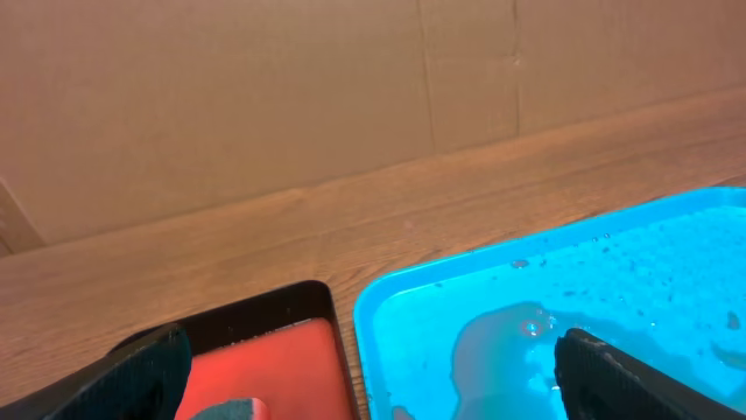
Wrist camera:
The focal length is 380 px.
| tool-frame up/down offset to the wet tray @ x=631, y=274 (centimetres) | 11.7 down |
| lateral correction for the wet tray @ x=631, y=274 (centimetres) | 21.9 to the right |
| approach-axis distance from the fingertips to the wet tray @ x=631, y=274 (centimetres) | 19.4 |
